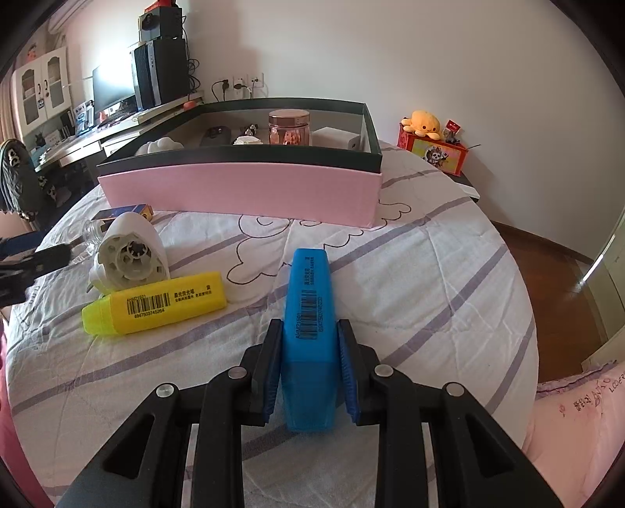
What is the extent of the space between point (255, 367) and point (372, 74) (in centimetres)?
131.0

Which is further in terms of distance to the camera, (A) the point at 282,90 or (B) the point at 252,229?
(A) the point at 282,90

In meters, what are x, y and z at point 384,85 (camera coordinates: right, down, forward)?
(0.382, -0.909, 0.905)

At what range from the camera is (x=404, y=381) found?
6.9 cm

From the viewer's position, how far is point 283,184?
162 millimetres

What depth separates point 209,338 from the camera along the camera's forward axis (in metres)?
0.116

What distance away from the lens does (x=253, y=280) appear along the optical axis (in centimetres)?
14.2

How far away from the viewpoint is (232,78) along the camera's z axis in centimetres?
95.5

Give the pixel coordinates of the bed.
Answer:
(429, 282)

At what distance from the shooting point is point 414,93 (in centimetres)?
89.5

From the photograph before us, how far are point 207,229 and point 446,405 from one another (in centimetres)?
18.5

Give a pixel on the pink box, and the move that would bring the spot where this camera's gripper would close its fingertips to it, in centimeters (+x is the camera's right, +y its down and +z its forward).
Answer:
(243, 192), offset (-5.0, -9.4, 4.2)

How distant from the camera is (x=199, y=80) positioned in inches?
37.52

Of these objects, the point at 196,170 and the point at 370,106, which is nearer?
the point at 196,170

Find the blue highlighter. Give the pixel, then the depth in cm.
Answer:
(309,308), 11.5 cm

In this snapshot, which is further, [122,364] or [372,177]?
[372,177]

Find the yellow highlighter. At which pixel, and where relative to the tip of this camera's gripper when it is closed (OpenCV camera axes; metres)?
[156, 304], offset (-0.085, -0.016, -0.015)

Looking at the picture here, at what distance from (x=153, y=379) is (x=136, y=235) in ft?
0.264

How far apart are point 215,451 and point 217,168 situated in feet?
0.562

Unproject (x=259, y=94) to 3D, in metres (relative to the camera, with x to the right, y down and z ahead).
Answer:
(-0.258, -0.923, 1.023)

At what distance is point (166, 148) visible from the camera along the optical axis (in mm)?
197

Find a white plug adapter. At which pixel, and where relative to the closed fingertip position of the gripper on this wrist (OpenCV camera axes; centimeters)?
[130, 259], offset (-11.9, -4.2, -0.2)
